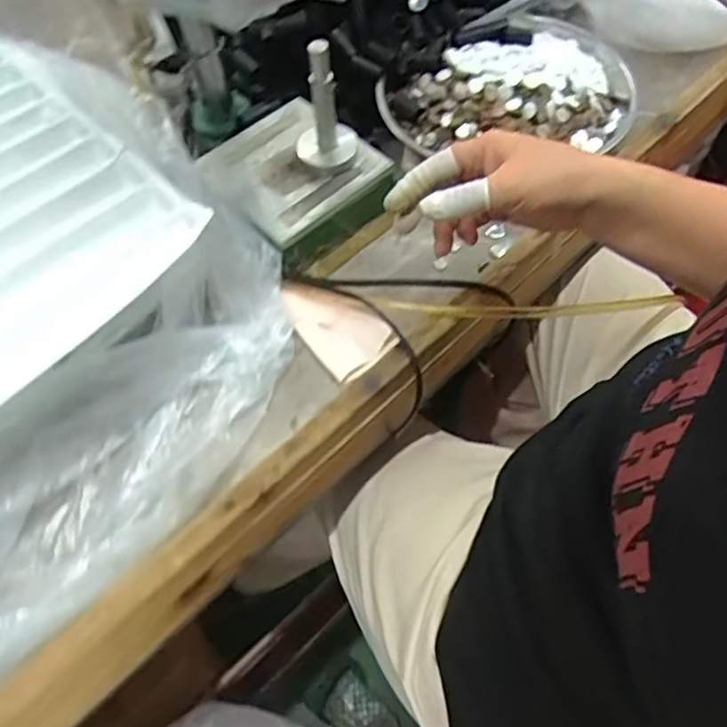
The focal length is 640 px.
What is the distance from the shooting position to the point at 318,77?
464mm

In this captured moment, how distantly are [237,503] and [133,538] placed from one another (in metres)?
0.064

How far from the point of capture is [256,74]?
58.1cm

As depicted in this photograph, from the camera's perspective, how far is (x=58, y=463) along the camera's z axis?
1.450ft

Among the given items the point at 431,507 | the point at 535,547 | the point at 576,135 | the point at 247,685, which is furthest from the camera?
the point at 247,685

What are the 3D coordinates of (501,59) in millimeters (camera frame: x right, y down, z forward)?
(126, -278, 587)

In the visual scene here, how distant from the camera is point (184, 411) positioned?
1.521ft

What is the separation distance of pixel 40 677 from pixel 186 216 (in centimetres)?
27.9

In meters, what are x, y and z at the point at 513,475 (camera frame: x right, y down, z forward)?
(0.101, 0.075, 0.435)

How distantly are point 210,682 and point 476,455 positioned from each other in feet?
1.839

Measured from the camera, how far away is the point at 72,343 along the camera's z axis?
14.23 inches

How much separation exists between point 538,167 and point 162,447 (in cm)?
31.0

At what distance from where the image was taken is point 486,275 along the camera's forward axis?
495 mm

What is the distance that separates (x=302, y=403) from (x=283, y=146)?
0.727 ft

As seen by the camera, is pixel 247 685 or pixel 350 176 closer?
pixel 350 176

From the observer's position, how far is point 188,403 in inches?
18.37

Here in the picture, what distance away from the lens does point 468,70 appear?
57.9 centimetres

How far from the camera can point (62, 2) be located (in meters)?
0.465

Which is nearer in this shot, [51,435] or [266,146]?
[51,435]

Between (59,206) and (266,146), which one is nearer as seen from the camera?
(59,206)

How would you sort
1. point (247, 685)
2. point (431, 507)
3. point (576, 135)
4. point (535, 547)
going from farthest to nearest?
point (247, 685)
point (576, 135)
point (431, 507)
point (535, 547)

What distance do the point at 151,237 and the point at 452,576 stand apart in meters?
0.307

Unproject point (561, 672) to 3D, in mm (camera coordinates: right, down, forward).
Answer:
(101, 158, 328)
